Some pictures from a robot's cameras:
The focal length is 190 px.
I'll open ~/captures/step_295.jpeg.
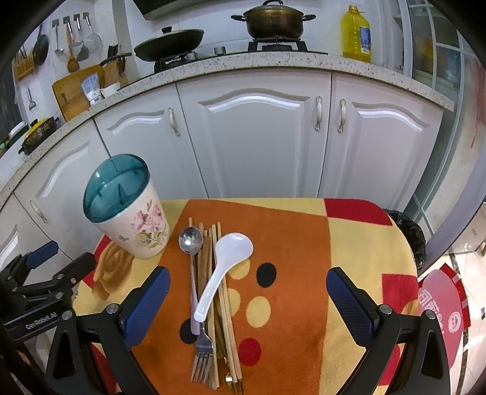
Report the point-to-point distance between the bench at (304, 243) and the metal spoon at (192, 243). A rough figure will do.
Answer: roughly 167mm
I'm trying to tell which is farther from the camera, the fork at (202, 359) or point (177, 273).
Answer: Looks like point (177, 273).
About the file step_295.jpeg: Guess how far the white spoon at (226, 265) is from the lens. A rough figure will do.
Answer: Its depth is about 246mm.
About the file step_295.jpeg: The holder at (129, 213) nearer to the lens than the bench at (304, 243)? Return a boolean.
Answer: True
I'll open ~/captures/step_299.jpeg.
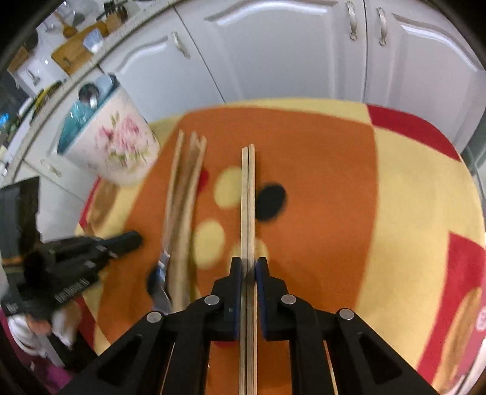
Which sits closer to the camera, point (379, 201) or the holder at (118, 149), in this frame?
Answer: Point (379, 201) is nearer the lens.
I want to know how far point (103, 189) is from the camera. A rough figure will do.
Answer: That's 261mm.
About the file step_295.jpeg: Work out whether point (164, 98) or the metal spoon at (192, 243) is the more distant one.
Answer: Point (164, 98) is the more distant one.
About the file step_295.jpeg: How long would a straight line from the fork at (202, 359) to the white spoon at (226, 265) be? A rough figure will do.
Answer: Around 130mm.
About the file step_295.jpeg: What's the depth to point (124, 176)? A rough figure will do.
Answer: It's about 267mm away.
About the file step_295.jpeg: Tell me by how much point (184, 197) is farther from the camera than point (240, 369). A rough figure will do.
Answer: Approximately 653mm.
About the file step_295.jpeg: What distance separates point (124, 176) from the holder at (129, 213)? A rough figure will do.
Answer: It comes to 107mm.
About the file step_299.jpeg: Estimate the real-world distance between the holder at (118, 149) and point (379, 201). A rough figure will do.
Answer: Looks like 268mm.
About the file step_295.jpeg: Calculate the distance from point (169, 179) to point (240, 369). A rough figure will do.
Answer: It comes to 745mm.
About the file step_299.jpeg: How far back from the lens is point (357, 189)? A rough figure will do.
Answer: It's about 133mm away.
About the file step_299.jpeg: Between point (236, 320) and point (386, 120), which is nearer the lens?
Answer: That's point (236, 320).
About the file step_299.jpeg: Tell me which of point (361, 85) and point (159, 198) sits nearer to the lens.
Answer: Point (159, 198) is in front.
